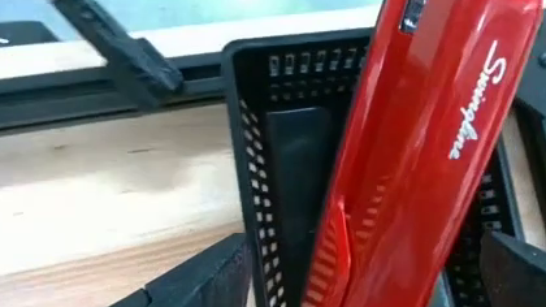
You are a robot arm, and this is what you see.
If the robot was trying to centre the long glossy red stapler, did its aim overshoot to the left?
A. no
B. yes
B
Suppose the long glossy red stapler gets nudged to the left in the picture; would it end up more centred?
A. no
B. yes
B
